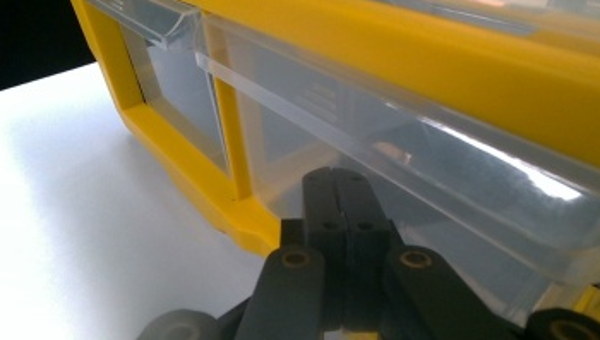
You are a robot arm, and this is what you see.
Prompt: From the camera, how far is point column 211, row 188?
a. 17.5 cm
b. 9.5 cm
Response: a

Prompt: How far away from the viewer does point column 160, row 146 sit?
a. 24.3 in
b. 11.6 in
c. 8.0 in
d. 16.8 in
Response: c

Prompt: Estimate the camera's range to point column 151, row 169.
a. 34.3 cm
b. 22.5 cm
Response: b

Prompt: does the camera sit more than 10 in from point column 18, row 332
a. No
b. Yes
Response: a

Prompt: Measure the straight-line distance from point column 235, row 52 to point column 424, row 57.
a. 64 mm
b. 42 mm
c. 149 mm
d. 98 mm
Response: a

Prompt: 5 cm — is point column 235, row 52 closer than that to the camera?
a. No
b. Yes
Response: a

